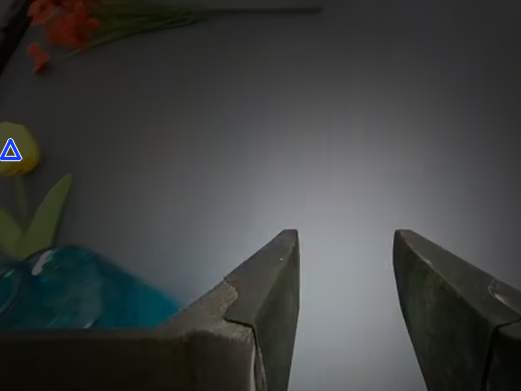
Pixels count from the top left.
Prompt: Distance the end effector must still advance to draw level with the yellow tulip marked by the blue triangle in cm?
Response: Around 21.0 centimetres.

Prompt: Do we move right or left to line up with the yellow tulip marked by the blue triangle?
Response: Left.

